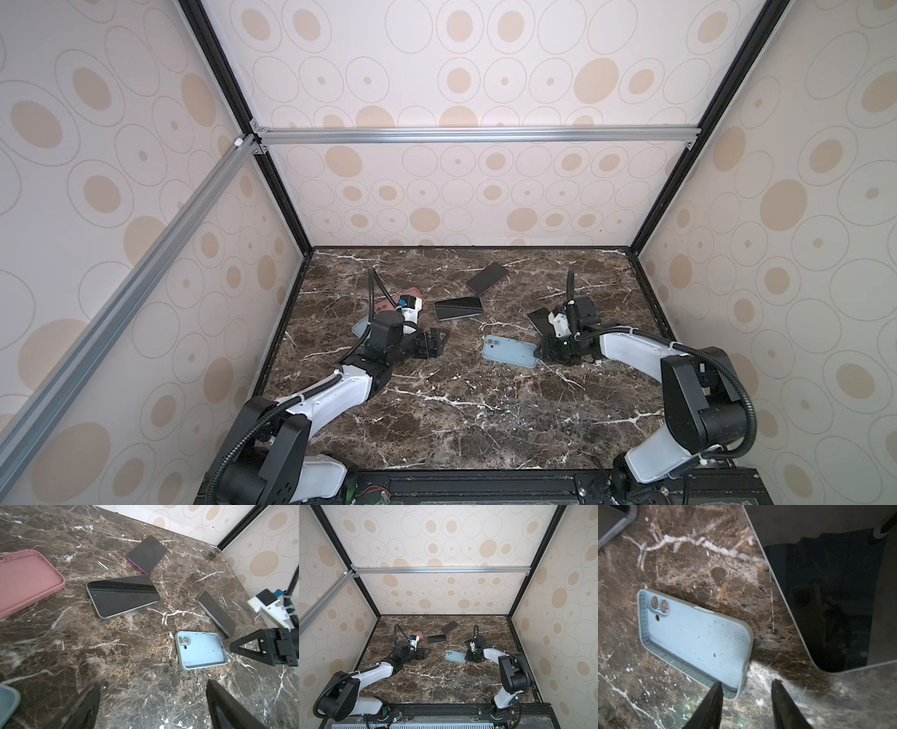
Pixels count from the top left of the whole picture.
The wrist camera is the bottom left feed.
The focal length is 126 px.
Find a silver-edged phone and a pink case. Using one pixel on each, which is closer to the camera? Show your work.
Silver-edged phone: pixel (216, 613), depth ≈ 37.8 cm
Pink case: pixel (14, 586), depth ≈ 17.5 cm
Depths: 17.5 < 37.8
Closer to the camera: pink case
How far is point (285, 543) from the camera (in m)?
0.522
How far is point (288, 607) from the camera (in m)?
0.267
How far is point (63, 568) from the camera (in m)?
0.221
